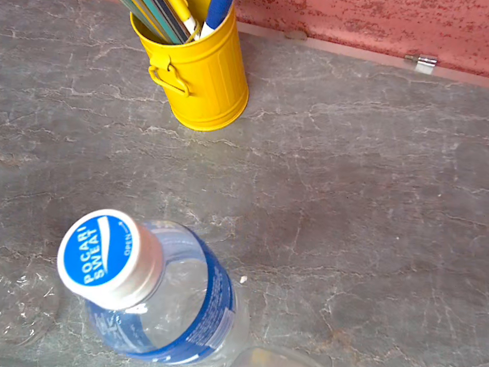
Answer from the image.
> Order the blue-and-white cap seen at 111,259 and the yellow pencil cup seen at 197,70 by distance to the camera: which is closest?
the blue-and-white cap
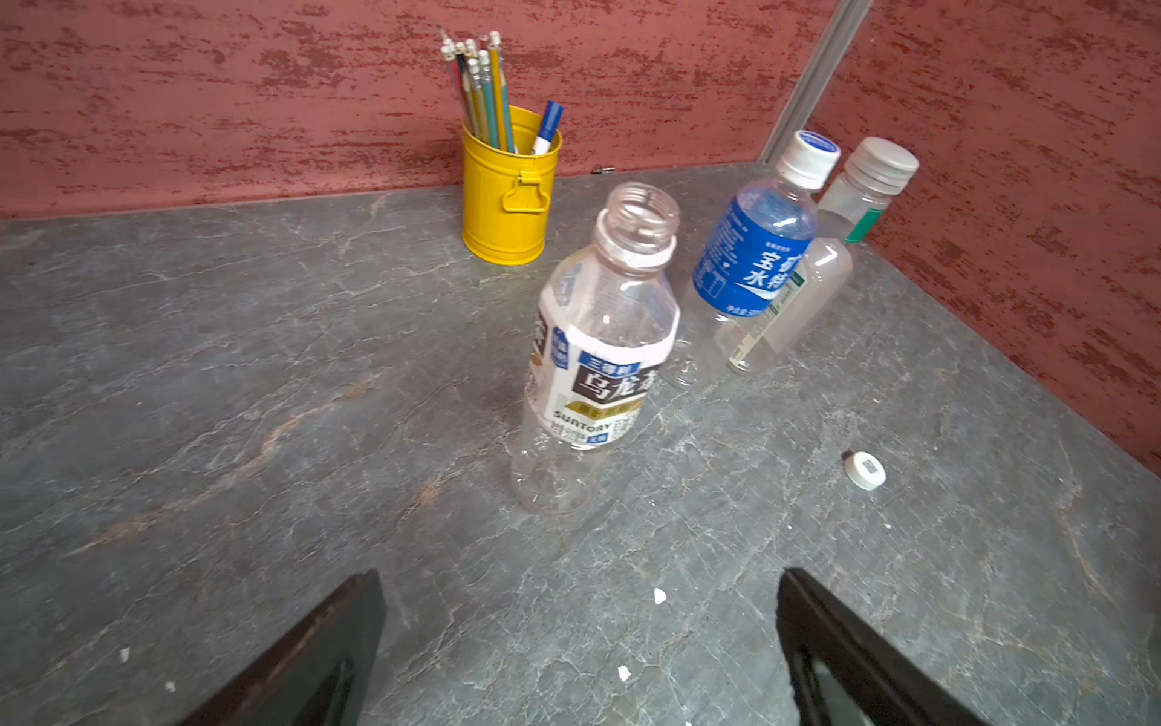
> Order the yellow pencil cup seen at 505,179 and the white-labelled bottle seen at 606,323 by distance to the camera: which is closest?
the white-labelled bottle
